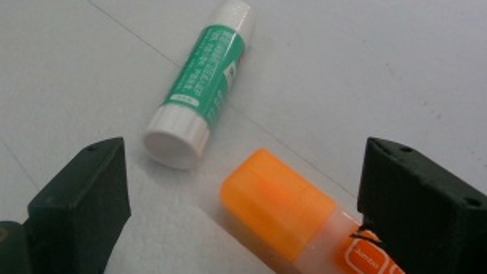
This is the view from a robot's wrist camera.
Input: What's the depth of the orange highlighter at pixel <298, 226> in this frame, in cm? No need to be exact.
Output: 12 cm
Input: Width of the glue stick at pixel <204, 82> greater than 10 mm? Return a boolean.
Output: true
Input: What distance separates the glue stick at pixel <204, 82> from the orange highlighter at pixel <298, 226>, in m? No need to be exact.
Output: 0.07 m
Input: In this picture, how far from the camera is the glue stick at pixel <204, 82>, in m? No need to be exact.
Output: 0.15 m
